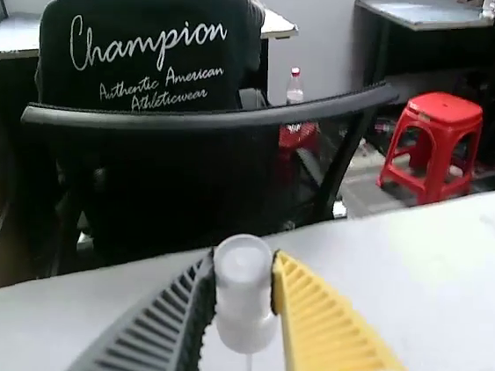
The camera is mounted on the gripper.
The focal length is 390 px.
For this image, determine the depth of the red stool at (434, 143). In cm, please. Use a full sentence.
Seen from the camera, the red stool at (434, 143) lies at a depth of 162.4 centimetres.
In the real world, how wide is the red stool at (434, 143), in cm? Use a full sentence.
For the red stool at (434, 143), the width is 39.0 centimetres.
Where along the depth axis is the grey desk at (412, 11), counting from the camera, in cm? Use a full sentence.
The grey desk at (412, 11) lies at roughly 185.7 centimetres from the camera.
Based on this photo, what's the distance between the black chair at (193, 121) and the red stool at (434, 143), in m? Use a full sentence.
From the black chair at (193, 121) to the red stool at (434, 143) it is 1.420 metres.
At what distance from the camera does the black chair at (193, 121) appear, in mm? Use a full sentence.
The black chair at (193, 121) lies at roughly 457 millimetres from the camera.
